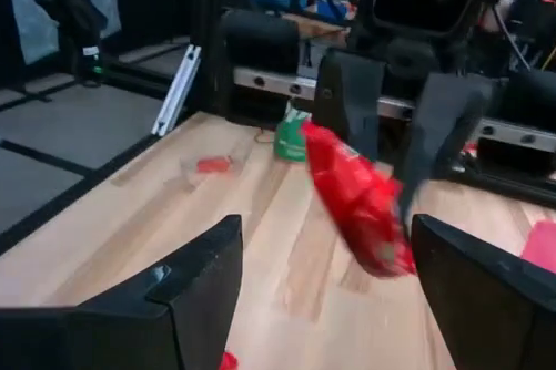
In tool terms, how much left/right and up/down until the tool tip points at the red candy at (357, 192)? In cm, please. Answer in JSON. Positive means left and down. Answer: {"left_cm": -0.3, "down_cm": -2.1}
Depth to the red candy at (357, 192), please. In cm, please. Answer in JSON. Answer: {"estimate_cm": 8.7}
